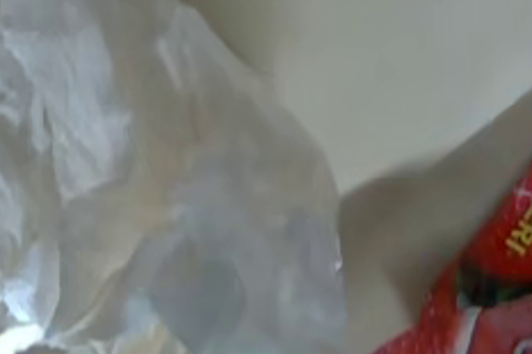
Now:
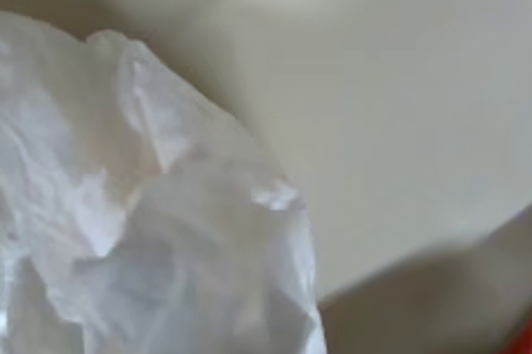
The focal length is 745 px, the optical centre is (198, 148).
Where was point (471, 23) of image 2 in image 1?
out of view
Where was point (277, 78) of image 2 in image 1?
[269, 22]
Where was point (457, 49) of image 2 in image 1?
out of view
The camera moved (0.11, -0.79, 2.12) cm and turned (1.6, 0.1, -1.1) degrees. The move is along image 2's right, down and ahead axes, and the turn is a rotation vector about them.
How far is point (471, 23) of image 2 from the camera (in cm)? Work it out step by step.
Same point in image 1: out of view, so can't triangulate
Depth ≈ 10.7 cm
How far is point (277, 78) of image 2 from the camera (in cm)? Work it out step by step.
Same point in image 1: (269, 22)
Lens distortion: small
Without the rotation = (269, 22) rotated by (-1.6, -0.1, 1.1) degrees = (270, 45)
Shift in y = 45 - 78 = -33 px
Pixels from centre = 45 - 148 = -103 px
Depth = (focal length × move down - pixels from centre × move ahead) / shift = (745 × (-0.79) - (-103) × 2.12) / (-33) = (-588.55 - (-218.36)) / (-33) = -370.19 / (-33) = 11.2 cm
